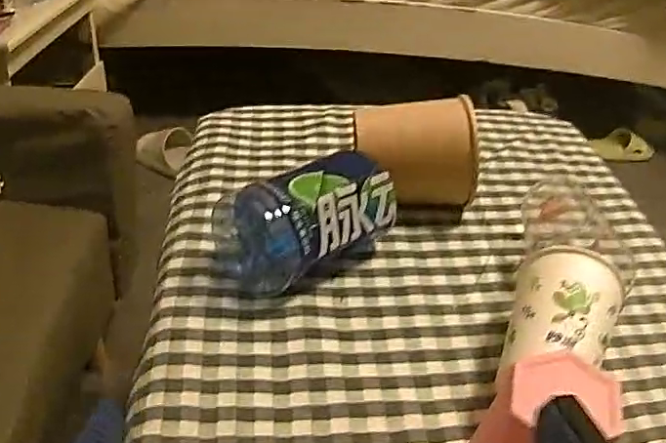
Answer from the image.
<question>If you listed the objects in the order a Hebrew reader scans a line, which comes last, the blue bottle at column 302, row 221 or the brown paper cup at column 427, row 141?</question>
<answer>the blue bottle</answer>
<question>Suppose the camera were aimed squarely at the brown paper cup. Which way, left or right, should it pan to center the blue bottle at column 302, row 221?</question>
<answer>left</answer>
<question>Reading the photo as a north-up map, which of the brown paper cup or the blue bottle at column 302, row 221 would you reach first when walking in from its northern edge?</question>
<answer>the brown paper cup</answer>
